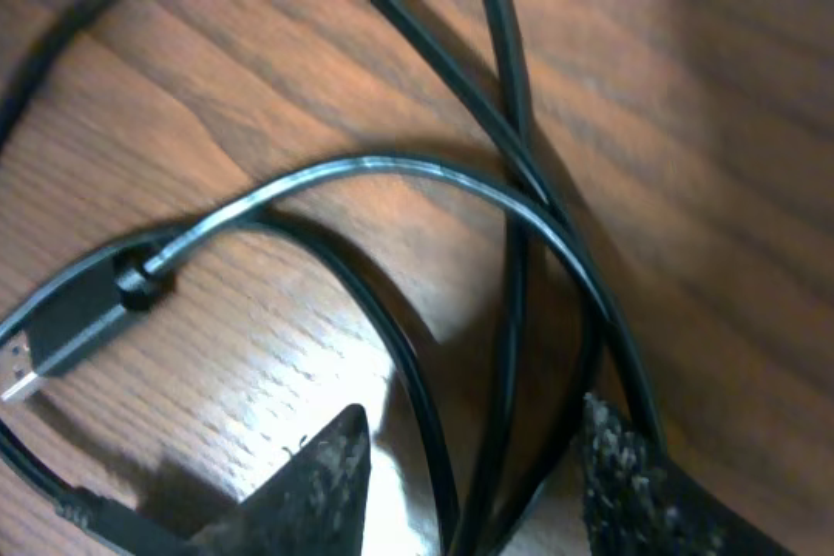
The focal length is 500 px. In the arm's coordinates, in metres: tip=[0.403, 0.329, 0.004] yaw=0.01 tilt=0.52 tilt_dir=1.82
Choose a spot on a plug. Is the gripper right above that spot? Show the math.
Plug: pixel (90, 309)
Going straight down, the gripper lands at: (468, 452)
Error right in the picture ≈ -0.083 m
Error up in the picture ≈ 0.028 m
Picture right, in the arm's axes = (cos(yaw), sin(yaw)) = (cos(0.01), sin(0.01)) = (1.000, 0.010)
Picture up, in the arm's axes = (-sin(yaw), cos(yaw)) = (-0.010, 1.000)
Move = error right × picture right + error up × picture up = -0.083 × (1.000, 0.010) + 0.028 × (-0.010, 1.000) = (-0.083, 0.027) m
Target = tip + move = (0.403, 0.329) + (-0.083, 0.027) = (0.320, 0.356) m
Length of the move = √((-0.083)² + 0.027²) = 0.087 m
Lined up (within 0.02 m)? 0.087 ≥ 0.02, so no
